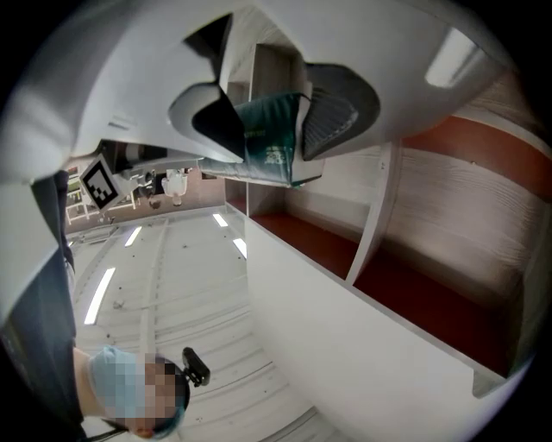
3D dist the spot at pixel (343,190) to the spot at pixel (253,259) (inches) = 25
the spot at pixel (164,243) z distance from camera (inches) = 107
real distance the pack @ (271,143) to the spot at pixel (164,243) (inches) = 153
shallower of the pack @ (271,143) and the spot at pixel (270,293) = pack @ (271,143)
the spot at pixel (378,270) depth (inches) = 7
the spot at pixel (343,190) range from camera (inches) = 10
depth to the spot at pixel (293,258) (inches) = 18
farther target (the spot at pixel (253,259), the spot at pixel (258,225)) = spot at pixel (253,259)
